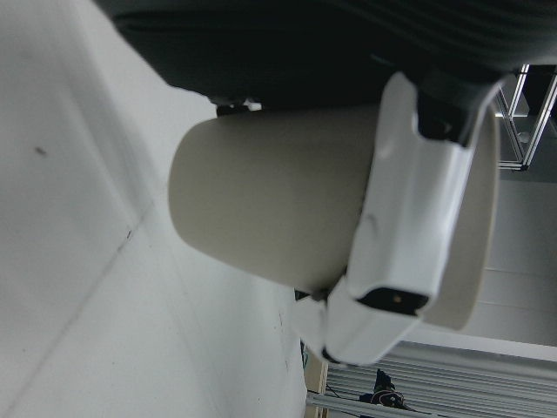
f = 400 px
Query: Checking: how far is the point at (275,167) from my camera right now? Use millimeters.
Result: ~114 millimeters.
Query: The point at (433,281) is it farther from camera than the point at (176,257)? Answer yes or no.
Result: No.
Query: Checking: how far is the point at (462,211) from my camera right now? Use millimeters.
Result: ~92 millimeters.
